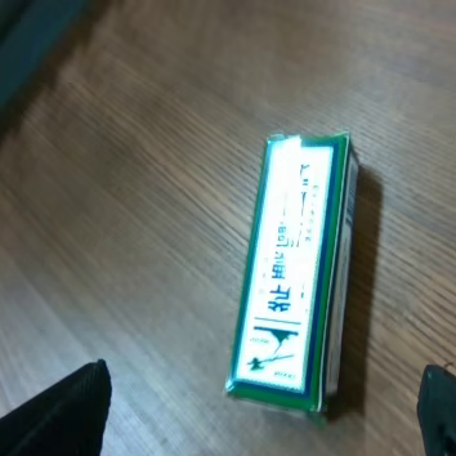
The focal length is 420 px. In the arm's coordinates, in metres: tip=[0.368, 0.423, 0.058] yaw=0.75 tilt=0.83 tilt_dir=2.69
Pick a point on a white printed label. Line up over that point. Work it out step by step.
White printed label: at (272, 362)
Spot straight below the gripper: (308, 382)
Gap right in the image ~ -0.012 m
Gap up in the image ~ 0.007 m
Image right, in the arm's axes = (cos(yaw), sin(yaw)) = (cos(0.75), sin(0.75)) = (0.732, 0.682)
Image up, in the arm's axes = (-sin(yaw), cos(yaw)) = (-0.682, 0.732)
Move = gap right * image right + gap up * image up = -0.012 * (0.732, 0.682) + 0.007 * (-0.682, 0.732) = (-0.014, -0.003) m
Target = tip + move = (0.368, 0.423) + (-0.014, -0.003) = (0.354, 0.420) m
Distance to move = sqrt((-0.014)**2 + (-0.003)**2) = 0.014 m
Lined up to begin with (within 0.02 m)? 0.014 < 0.02, so yes
